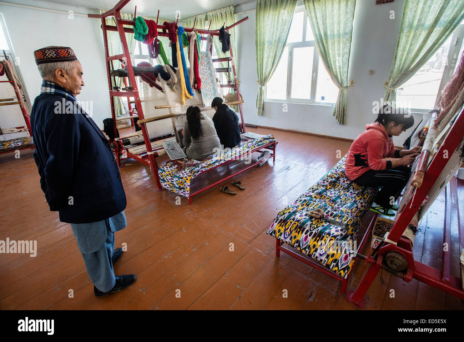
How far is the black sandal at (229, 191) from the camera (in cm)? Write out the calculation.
Edge pixels: (220, 188), (236, 192)
Physical size ≈ 21.9 cm
Size in pixels = √((236 - 220)² + (192 - 188)²) = 16 px
Focal length ≈ 220 px
Distance from the camera = focal length · physical size / size in pixels = 220 · 21.9 / 16 = 301.1 cm
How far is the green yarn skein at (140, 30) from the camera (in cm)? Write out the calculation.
Edge pixels: (140, 16), (140, 41)
Physical size ≈ 28.5 cm
Size in pixels = 41 - 16 = 25 px
Distance from the camera = focal length · physical size / size in pixels = 220 · 28.5 / 25 = 250.8 cm
